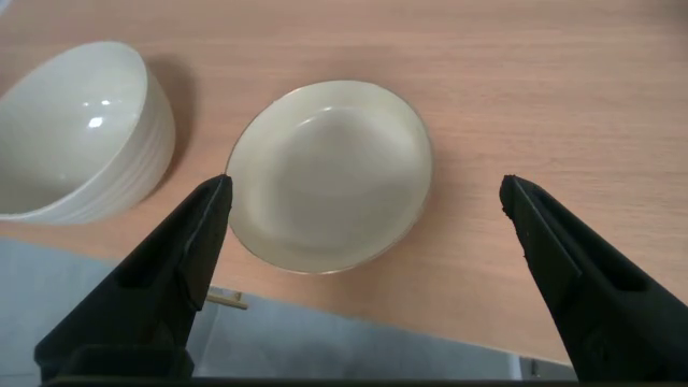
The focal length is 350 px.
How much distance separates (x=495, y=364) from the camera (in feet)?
2.72

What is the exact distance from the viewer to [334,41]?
32.0 centimetres

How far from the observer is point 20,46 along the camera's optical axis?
47.3 centimetres

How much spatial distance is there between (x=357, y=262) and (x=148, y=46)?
0.36 meters

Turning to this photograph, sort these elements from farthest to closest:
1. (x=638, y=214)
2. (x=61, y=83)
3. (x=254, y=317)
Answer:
(x=254, y=317) → (x=61, y=83) → (x=638, y=214)

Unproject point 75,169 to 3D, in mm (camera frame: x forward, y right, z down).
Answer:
(311, -238, -21)

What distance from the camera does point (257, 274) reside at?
253mm

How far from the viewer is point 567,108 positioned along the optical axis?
0.24 metres

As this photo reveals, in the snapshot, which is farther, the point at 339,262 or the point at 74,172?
the point at 74,172

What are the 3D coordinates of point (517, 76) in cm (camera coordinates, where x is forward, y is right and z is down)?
(25.8, 12.9, -8.5)

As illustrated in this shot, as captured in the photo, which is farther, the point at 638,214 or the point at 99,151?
the point at 99,151

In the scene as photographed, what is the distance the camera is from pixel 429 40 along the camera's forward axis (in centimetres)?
29.1

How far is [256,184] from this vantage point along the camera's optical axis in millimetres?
264

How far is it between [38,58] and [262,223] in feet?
1.44

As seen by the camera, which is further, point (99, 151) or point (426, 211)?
point (99, 151)

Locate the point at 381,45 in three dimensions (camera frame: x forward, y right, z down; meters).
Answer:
(0.304, 0.033, -0.127)

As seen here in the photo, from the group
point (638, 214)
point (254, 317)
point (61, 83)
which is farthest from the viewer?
point (254, 317)

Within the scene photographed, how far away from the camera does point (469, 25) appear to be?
28.7 centimetres

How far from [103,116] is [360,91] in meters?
0.25

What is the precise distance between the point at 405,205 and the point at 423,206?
16 millimetres

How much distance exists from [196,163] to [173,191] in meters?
0.03

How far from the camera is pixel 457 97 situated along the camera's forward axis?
0.865 feet
